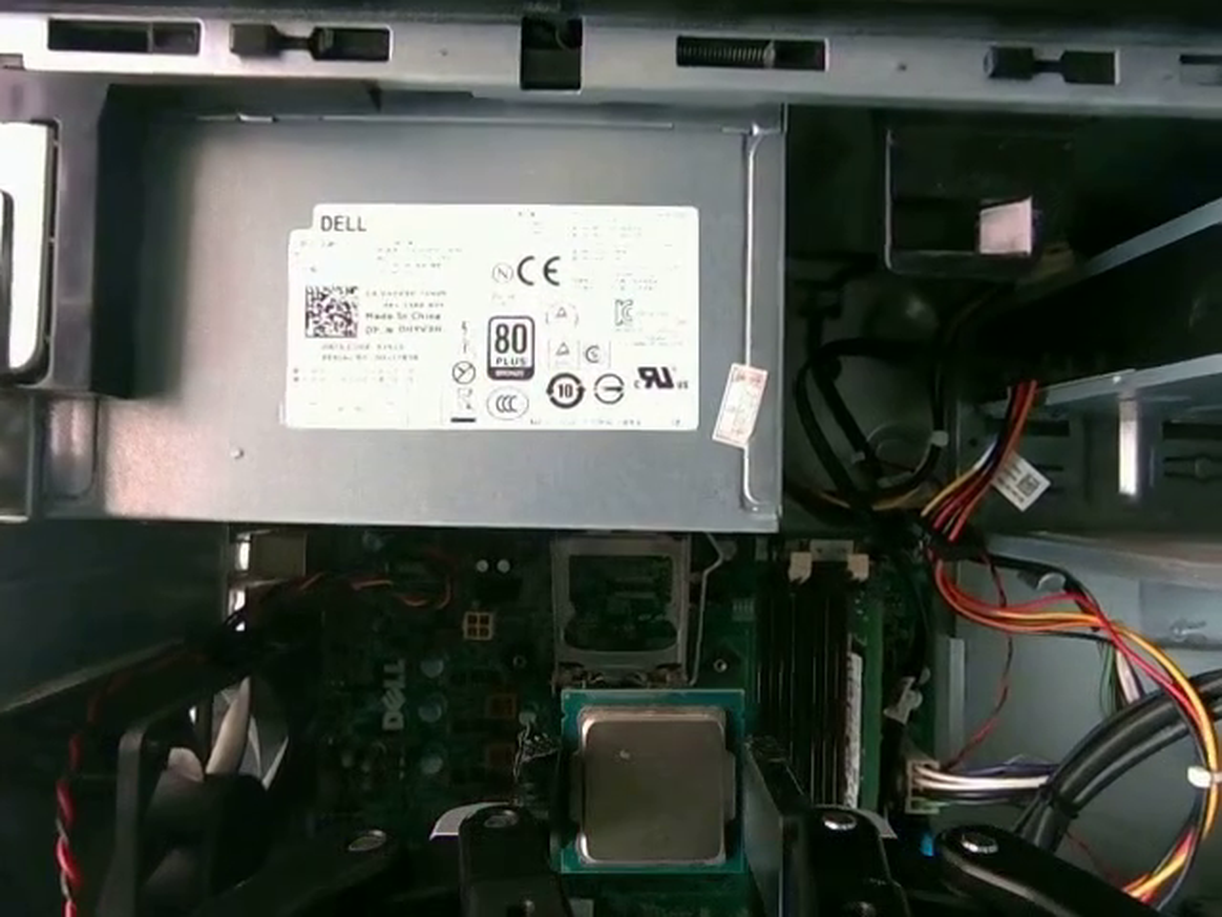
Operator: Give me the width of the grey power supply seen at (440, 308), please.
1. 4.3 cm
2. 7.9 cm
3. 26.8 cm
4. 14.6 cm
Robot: 2.
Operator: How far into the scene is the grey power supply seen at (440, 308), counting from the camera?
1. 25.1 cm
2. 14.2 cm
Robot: 2.
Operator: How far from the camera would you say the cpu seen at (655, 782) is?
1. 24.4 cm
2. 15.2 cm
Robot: 2.
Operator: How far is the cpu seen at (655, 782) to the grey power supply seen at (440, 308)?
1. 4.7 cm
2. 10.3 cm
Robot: 2.
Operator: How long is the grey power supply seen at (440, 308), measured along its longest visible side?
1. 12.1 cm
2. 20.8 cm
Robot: 1.
